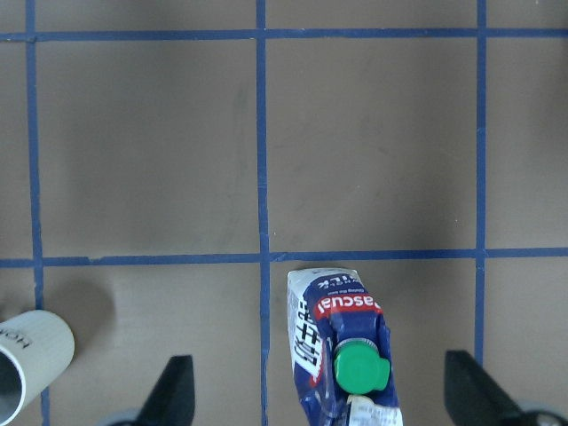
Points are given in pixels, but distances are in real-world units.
1. Straight-line distance, point <98, 307> to point <259, 163>?
Roughly 23.5 centimeters.
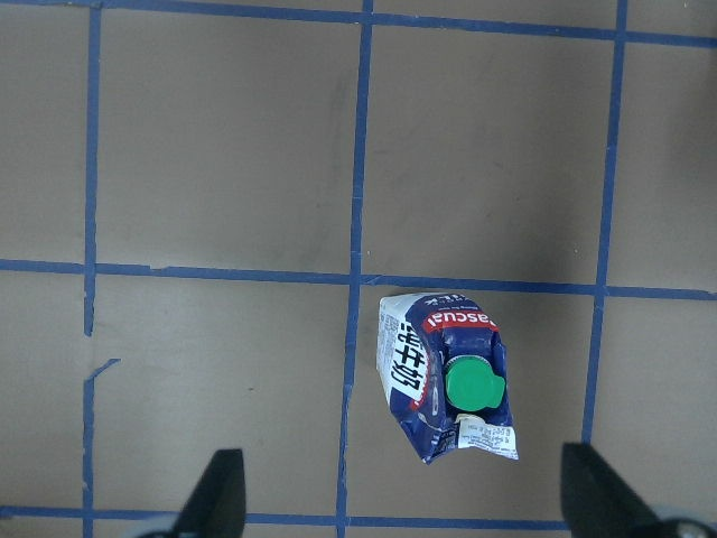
2. Straight-line distance, point <296, 473> to point <134, 45>?
Roughly 42.3 centimeters.
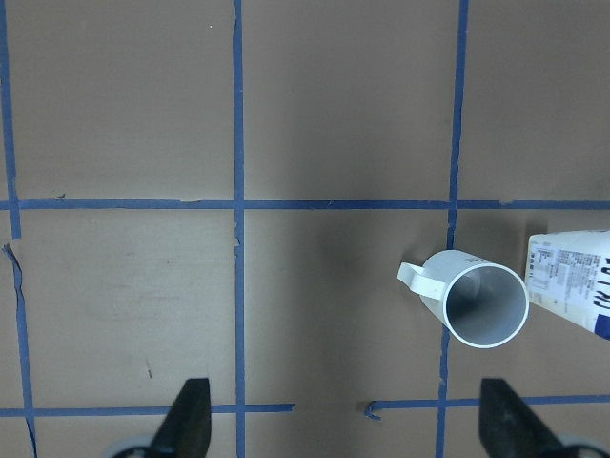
3. Straight-line distance, point <570, 327> to point <221, 320>?
Roughly 41.4 centimeters.
